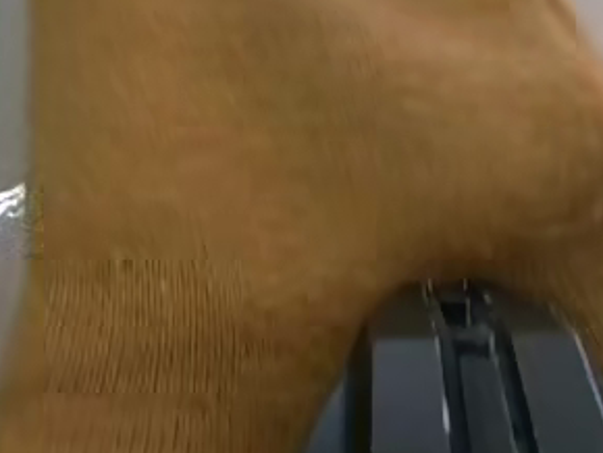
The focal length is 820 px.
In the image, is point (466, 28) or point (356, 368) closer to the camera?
point (356, 368)

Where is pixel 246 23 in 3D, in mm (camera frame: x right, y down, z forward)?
(-7, -28, 115)

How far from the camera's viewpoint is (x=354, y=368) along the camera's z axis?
78 millimetres

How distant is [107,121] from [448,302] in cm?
5.0

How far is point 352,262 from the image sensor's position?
0.098 m

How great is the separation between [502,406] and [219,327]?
36mm

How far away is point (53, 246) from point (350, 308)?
0.036 metres

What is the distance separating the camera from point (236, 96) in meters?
0.110

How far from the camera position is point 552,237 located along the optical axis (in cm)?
9.5

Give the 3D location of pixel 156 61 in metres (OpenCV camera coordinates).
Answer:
(-0.019, -0.022, 0.113)

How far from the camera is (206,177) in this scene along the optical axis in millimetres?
104

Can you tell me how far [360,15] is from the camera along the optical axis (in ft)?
0.368

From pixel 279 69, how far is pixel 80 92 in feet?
0.087

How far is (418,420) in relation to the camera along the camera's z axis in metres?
0.067

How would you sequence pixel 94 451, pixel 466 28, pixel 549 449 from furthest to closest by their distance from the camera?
pixel 466 28 → pixel 94 451 → pixel 549 449

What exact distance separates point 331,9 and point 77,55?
35mm

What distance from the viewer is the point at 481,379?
74mm

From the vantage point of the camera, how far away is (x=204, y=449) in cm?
8.6

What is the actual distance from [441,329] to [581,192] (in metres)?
0.026

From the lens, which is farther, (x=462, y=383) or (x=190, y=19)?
(x=190, y=19)

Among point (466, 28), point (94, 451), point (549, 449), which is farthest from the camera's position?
point (466, 28)

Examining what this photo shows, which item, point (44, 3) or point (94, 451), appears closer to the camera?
point (94, 451)

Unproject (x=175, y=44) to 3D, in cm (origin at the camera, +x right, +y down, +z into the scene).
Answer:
(-1.7, -2.5, 11.4)
